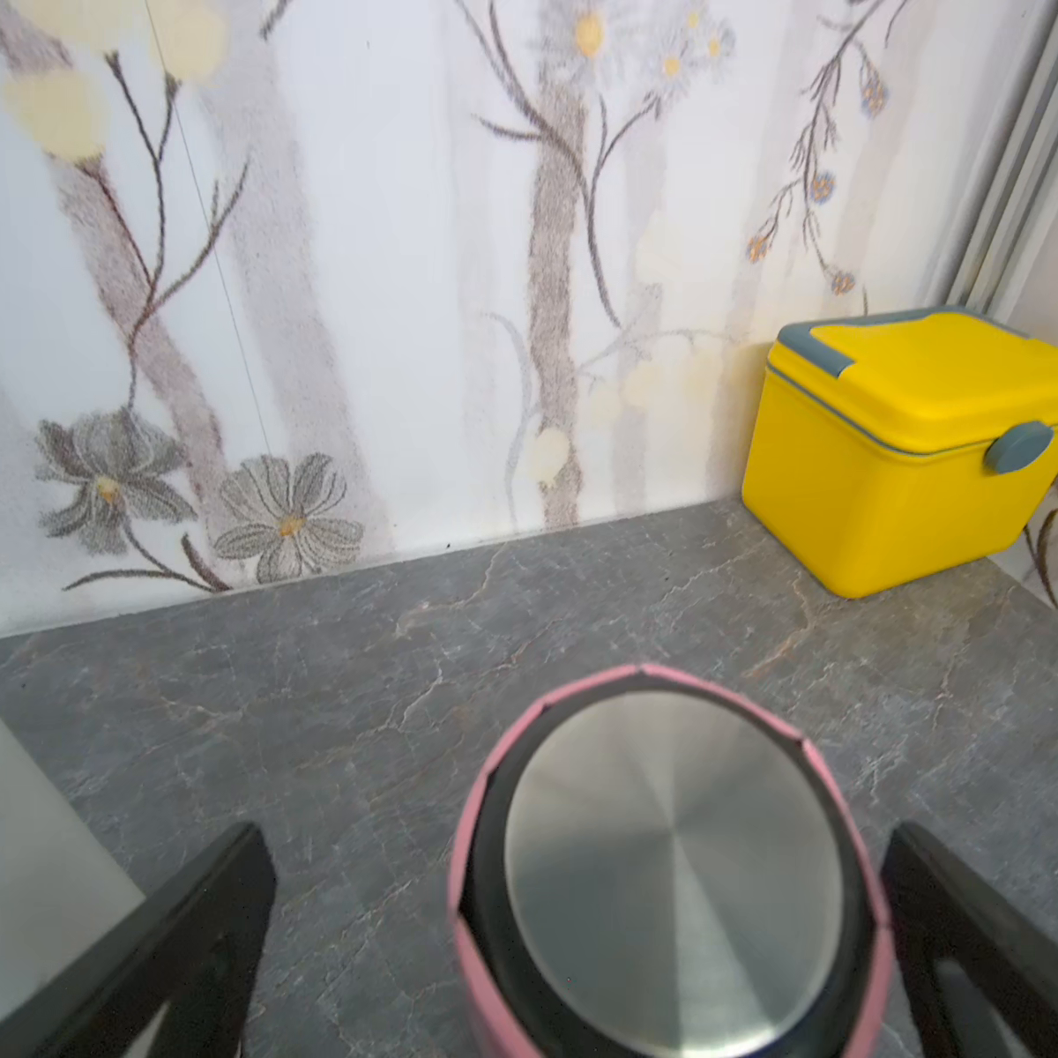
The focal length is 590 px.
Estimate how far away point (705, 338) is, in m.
0.487
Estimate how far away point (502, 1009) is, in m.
0.069
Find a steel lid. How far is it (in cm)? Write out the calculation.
Position in the image: (672, 846)
Edges: (506, 889), (842, 858)
Span in the image = √((842 - 506)² + (889 - 858)²) = 337 px
Physical span ≈ 4.7 cm
Depth = focal length × physical span / span in the image = 590 × 4.7 / 337 = 8.2 cm
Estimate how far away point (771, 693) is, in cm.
37.6
